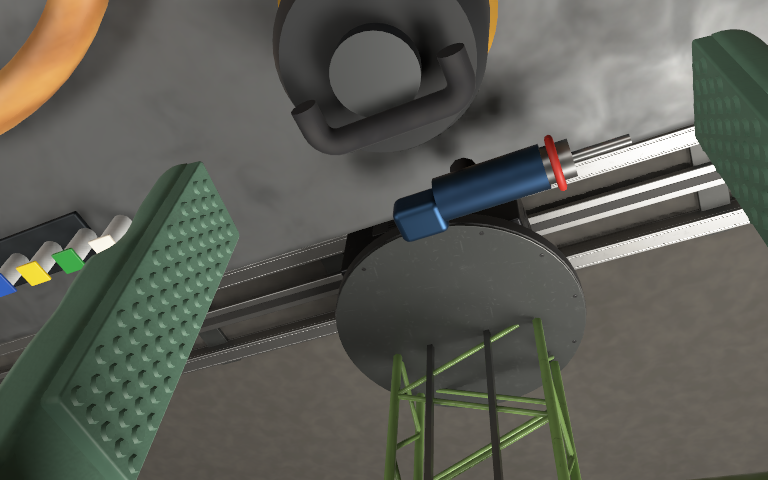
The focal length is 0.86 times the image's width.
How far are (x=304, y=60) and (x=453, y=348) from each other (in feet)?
3.376

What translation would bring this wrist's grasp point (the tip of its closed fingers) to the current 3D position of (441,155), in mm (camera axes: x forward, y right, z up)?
(386, 34, 48)

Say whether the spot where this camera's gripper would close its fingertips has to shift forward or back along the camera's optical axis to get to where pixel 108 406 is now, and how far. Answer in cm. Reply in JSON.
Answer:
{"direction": "back", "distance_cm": 4.1}

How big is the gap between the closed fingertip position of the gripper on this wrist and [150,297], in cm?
6.7

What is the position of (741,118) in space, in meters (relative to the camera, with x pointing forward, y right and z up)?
(0.107, 0.058, 0.020)

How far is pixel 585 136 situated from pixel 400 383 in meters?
0.889

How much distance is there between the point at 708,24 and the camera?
0.456m

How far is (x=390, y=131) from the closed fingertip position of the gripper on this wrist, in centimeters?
23.9

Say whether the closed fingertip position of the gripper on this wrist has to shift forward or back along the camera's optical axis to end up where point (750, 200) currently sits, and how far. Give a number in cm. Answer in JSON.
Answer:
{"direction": "back", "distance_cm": 3.6}

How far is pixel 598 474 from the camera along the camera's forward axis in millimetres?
1984

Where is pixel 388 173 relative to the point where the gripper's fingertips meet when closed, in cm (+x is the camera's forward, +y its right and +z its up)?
(40.0, -0.8, 3.5)

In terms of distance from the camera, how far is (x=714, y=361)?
1675 millimetres

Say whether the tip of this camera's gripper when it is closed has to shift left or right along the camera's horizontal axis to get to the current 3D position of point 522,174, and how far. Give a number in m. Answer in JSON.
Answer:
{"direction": "right", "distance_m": 0.085}

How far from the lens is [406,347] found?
1.354 meters

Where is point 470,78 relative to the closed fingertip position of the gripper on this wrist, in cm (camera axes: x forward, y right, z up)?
(21.5, 3.5, 6.8)

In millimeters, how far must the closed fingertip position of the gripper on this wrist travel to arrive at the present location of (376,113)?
249

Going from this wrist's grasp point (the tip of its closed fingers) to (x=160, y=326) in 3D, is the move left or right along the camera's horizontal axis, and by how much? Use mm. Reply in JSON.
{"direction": "left", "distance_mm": 53}

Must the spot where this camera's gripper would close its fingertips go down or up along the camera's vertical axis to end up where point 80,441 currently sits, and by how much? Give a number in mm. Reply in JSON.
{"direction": "down", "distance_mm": 50}

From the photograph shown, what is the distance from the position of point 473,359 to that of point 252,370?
717mm

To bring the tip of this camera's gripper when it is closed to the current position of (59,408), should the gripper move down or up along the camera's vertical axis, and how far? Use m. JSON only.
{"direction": "down", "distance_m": 0.044}
